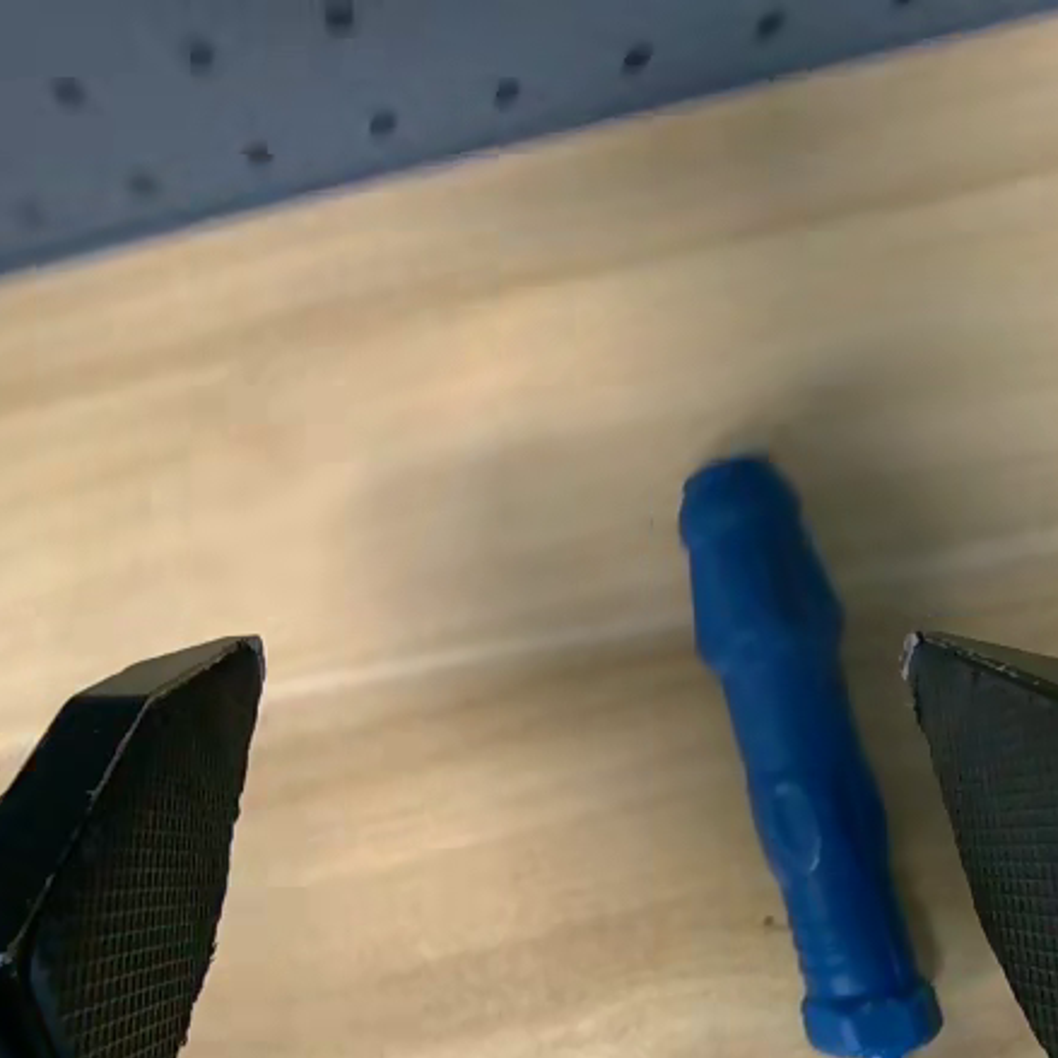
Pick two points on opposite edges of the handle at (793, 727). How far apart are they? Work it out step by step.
Real size ≈ 8.6 cm
Edges: (728, 462), (875, 1056)
Size in pixels = √((875 - 728)² + (1056 - 462)²) = 612 px
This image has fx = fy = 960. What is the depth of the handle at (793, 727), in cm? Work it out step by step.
Distance from the camera = focal length · real size / size in pixels = 960 · 8.6 / 612 = 13.5 cm
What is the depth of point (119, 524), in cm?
18.7
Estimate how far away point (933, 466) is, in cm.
15.9
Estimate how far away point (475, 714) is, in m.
0.162
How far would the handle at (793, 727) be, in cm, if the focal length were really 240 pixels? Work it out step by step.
Distance from the camera = focal length · real size / size in pixels = 240 · 8.6 / 612 = 3.4 cm
